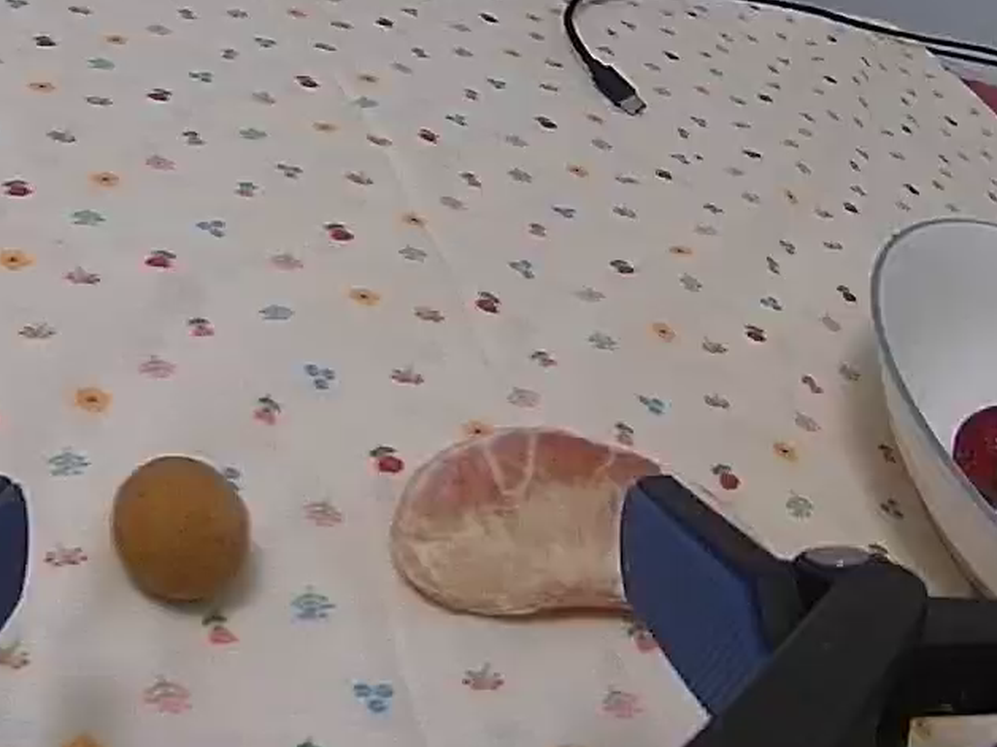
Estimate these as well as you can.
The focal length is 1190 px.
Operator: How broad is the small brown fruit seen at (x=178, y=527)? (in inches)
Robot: That'd be about 0.9 inches.
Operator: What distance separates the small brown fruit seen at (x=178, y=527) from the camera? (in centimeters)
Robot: Somewhere near 20.0 centimeters.
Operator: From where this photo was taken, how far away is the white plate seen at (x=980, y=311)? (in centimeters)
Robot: Close to 33.4 centimeters.
